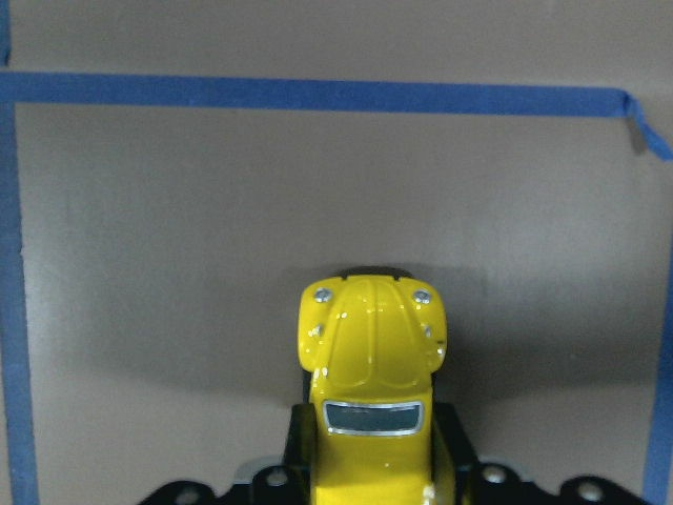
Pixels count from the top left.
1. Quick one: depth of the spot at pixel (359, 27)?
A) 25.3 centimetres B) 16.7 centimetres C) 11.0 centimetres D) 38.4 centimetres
B) 16.7 centimetres
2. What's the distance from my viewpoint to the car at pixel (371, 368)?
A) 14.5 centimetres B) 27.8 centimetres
A) 14.5 centimetres
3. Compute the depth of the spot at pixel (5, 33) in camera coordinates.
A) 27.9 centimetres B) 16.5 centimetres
B) 16.5 centimetres
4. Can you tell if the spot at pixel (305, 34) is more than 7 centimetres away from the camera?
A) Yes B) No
A) Yes
